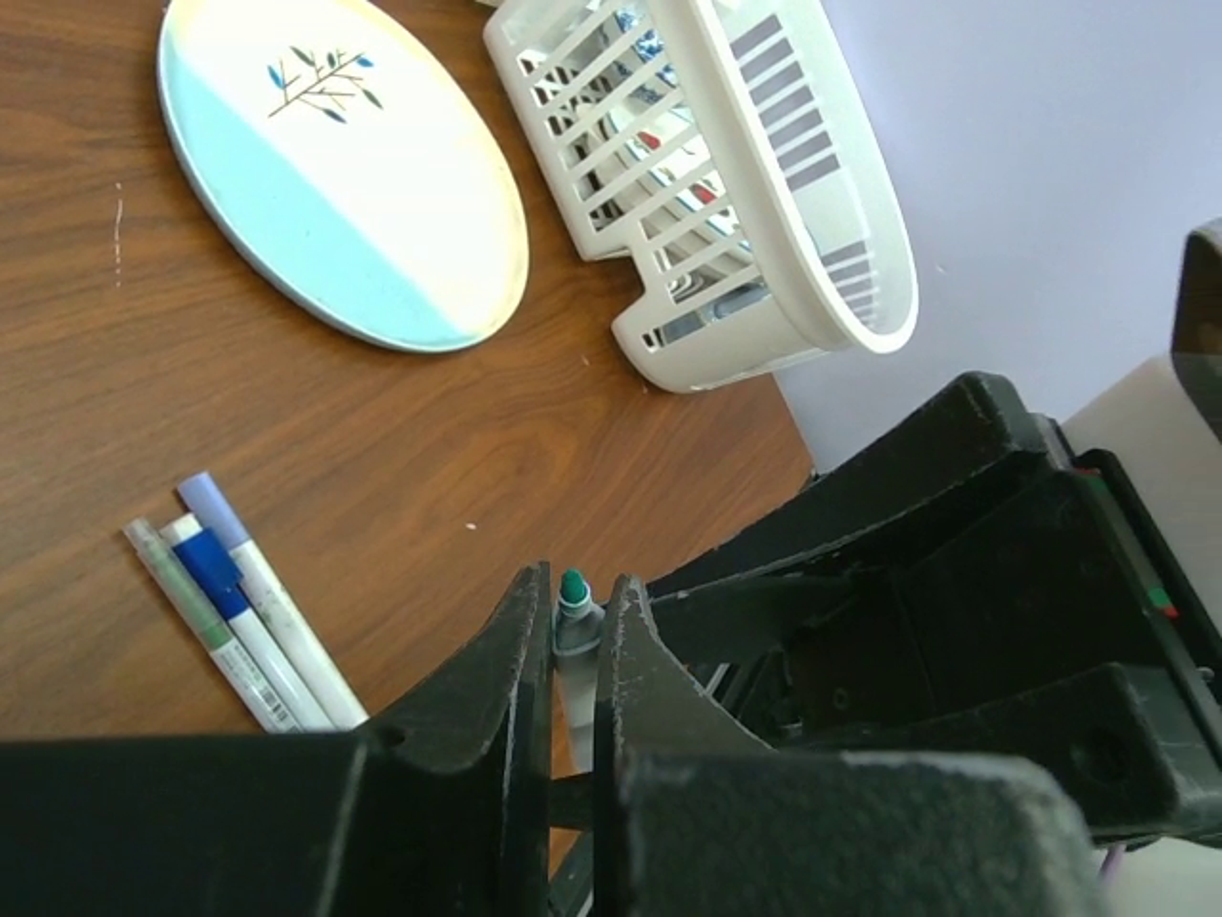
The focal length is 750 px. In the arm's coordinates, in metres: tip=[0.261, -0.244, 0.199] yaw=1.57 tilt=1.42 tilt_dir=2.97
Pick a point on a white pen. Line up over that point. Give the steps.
White pen: at (193, 543)
Where the gripper would land: (194, 706)
Error right in the picture ≈ -0.019 m
Error up in the picture ≈ 0.052 m
Picture right, in the arm's axes = (cos(yaw), sin(yaw)) = (cos(1.57), sin(1.57)) = (0.001, 1.000)
Picture up, in the arm's axes = (-sin(yaw), cos(yaw)) = (-1.000, 0.001)
Move = error right × picture right + error up × picture up = -0.019 × (0.001, 1.000) + 0.052 × (-1.000, 0.001) = (-0.052, -0.019) m
New position = tip + move = (0.261, -0.244) + (-0.052, -0.019) = (0.209, -0.263) m
Length of the move = √((-0.052)² + (-0.019)²) = 0.055 m
Lined up before moving (within 0.02 m)? 0.055 ≥ 0.02, so no
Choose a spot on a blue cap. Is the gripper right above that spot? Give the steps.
Blue cap: at (201, 495)
Where the gripper would land: (194, 706)
Error right in the picture ≈ -0.021 m
Error up in the picture ≈ 0.071 m
Picture right, in the arm's axes = (cos(yaw), sin(yaw)) = (cos(1.57), sin(1.57)) = (0.001, 1.000)
Picture up, in the arm's axes = (-sin(yaw), cos(yaw)) = (-1.000, 0.001)
Move = error right × picture right + error up × picture up = -0.021 × (0.001, 1.000) + 0.071 × (-1.000, 0.001) = (-0.071, -0.021) m
New position = tip + move = (0.261, -0.244) + (-0.071, -0.021) = (0.190, -0.265) m
Length of the move = √((-0.071)² + (-0.021)²) = 0.074 m
Lined up (within 0.02 m)? 0.074 ≥ 0.02, so no
